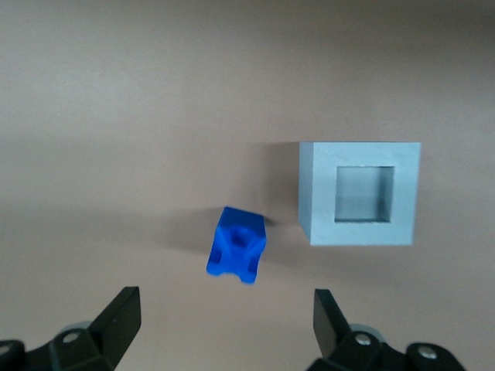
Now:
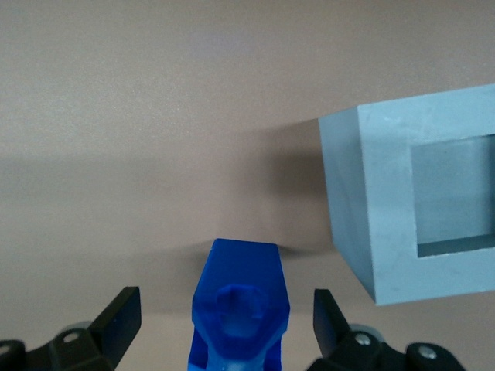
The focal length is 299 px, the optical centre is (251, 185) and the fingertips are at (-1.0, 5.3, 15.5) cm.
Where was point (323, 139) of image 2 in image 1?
[300, 154]
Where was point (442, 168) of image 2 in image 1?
[353, 180]
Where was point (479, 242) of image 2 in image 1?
[368, 220]
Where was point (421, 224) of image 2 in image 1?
[340, 208]
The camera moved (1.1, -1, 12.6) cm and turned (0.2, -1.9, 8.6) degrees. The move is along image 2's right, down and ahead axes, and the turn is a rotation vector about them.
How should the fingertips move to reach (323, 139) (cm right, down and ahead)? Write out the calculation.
In image 1: (300, 154)
Lens distortion: small
Corrected for the turn = (300, 154) rotated by (-0.2, 1.9, -8.6) degrees = (305, 147)
Parallax in x = 305 - 323 = -18 px
Pixels from centre = 305 - 251 = 54 px
Depth = (focal length · move right - pixels from centre · move ahead) / parallax = (299 · 1.1 - 54 · 12.6) / (-18) = (328.9 - 680.4) / (-18) = -351.5 / (-18) = 19.5 cm
Right of the camera = (x - centre x) · depth / focal length = (323 - 251) · 19.5 / 299 = 4.7 cm
Down from the camera = (y - centre y) · depth / focal length = (139 - 185) · 19.5 / 299 = -3.0 cm
From the fingertips = (right, down, depth) - fingertips = (4.7, -3.0, 19.5) - (-1.0, 5.3, 15.5) = (5.7, -8.3, 4.0) cm
Would closing now pinch that exact spot? no
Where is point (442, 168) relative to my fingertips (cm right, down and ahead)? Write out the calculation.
In image 1: (353, 180)
Lens distortion: small
Corrected for the turn = (353, 180) rotated by (-0.2, 1.9, -8.6) degrees = (362, 165)
Parallax in x = 362 - 442 = -80 px
Pixels from centre = 362 - 251 = 111 px
Depth = (focal length · move right - pixels from centre · move ahead) / parallax = (299 · 1.1 - 111 · 12.6) / (-80) = (328.9 - 1398.6) / (-80) = -1069.7 / (-80) = 13.4 cm
Right of the camera = (x - centre x) · depth / focal length = (442 - 251) · 13.4 / 299 = 8.6 cm
Down from the camera = (y - centre y) · depth / focal length = (168 - 185) · 13.4 / 299 = -0.8 cm
From the fingertips = (right, down, depth) - fingertips = (8.6, -0.8, 13.4) - (-1.0, 5.3, 15.5) = (9.6, -6.1, -2.1) cm
Would closing now pinch that exact spot? no
